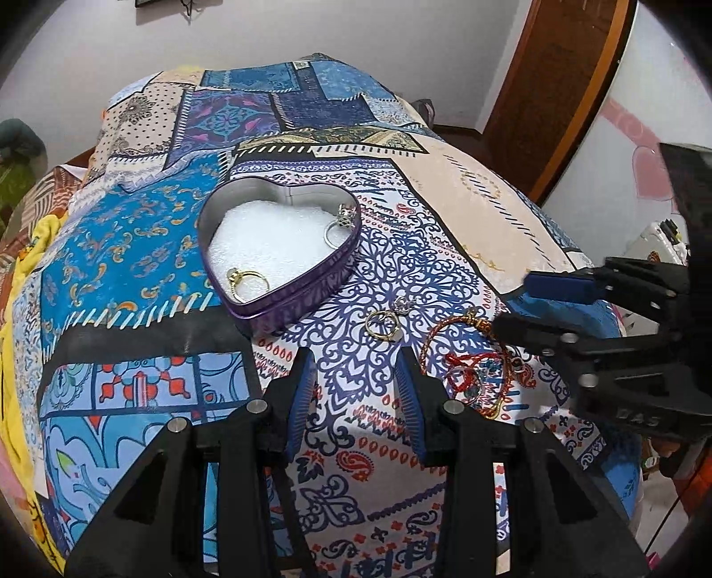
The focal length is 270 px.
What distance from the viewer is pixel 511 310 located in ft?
0.545

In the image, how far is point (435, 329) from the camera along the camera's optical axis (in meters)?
0.152

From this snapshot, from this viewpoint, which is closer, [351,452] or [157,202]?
[351,452]

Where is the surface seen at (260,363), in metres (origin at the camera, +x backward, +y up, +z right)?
(-0.139, -0.042, -0.052)

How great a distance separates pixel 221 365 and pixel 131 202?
0.195 metres

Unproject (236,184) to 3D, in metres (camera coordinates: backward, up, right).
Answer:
(-0.162, 0.068, -0.081)

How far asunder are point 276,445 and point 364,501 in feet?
0.212

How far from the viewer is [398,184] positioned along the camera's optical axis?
24.8 centimetres

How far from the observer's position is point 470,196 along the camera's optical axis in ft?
0.887

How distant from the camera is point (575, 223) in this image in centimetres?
84.2

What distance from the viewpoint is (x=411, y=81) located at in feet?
4.335

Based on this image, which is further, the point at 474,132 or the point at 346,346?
the point at 474,132

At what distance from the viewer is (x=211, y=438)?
6.3cm

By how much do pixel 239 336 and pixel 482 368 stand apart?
0.137 meters

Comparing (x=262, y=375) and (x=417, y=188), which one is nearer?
(x=262, y=375)

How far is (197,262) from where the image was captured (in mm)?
157

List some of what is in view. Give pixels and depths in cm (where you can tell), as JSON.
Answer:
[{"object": "gold ring", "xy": [247, 280]}, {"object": "patchwork bedspread", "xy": [467, 209], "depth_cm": 25.1}, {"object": "small silver ring", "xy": [403, 305]}, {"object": "purple heart-shaped tin", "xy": [307, 289], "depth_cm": 13.5}]

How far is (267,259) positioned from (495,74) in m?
2.259
